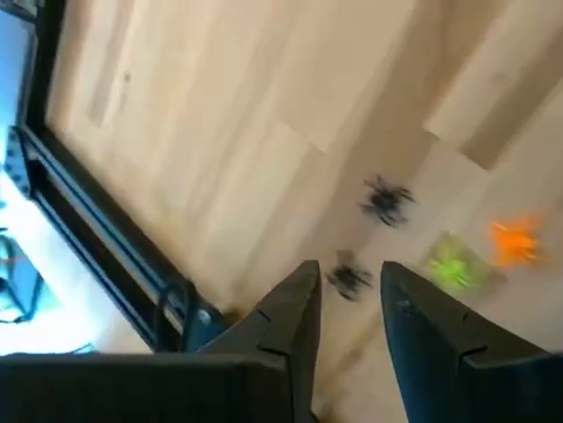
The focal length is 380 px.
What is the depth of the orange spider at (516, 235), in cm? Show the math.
Real size ~ 2.5 cm
Endpoints: (514, 219), (520, 266)
Size in the image = sqrt((520 - 514)**2 + (266 - 219)**2) = 47 px
Distance from the camera = focal length * real size / size in the image = 380 * 2.5 / 47 = 20.2 cm
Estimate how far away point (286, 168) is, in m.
0.267
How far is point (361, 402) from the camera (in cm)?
26.6
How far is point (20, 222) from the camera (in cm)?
46.8
